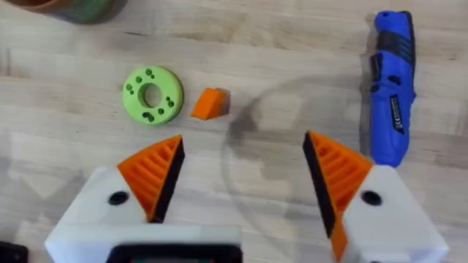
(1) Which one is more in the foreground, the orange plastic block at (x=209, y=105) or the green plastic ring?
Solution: The orange plastic block.
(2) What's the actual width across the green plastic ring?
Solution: 9.1 cm.
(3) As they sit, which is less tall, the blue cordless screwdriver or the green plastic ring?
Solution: The green plastic ring.
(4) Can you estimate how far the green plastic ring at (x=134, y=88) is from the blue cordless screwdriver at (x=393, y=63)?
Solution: 36.1 cm.
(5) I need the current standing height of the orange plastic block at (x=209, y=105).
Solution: 9.2 cm.
